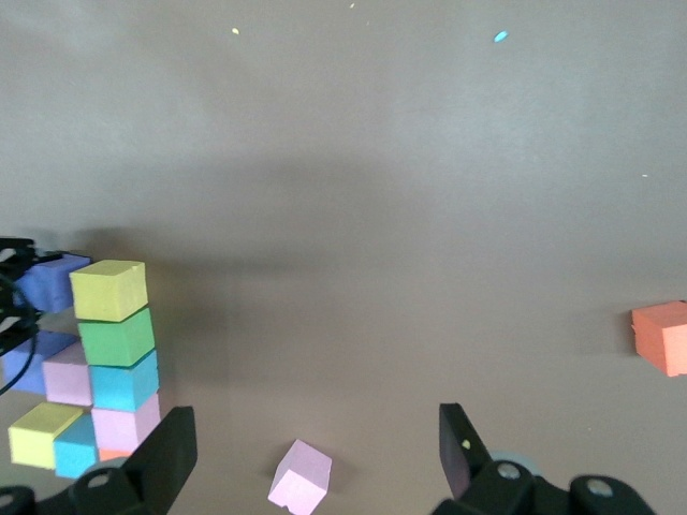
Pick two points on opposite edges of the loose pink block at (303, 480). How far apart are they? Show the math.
Real size ≈ 7.5 cm
Edges: (278, 466), (325, 493)
Size in pixels = √((325 − 278)² + (493 − 466)²) = 54 px
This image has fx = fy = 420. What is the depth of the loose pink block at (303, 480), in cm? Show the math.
Distance = focal length × real size ÷ size in pixels = 420 × 7.5 ÷ 54 = 58.3 cm
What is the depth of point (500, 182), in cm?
47.5
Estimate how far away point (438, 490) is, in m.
0.592
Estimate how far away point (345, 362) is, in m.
0.555
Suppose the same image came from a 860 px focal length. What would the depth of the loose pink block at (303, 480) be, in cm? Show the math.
Distance = focal length × real size ÷ size in pixels = 860 × 7.5 ÷ 54 = 119.4 cm
